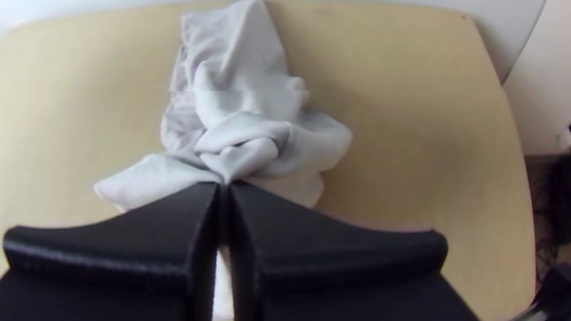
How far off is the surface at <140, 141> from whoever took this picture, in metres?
The z-distance from the camera to the surface at <140, 141> is 0.419 m.

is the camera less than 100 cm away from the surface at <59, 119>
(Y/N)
Y.

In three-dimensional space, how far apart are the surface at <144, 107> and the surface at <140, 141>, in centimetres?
The actual distance between the surface at <144, 107> and the surface at <140, 141> is close to 6.5 cm.

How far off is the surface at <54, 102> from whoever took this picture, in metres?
Along the camera's viewing axis, the surface at <54, 102> is 0.464 m out.

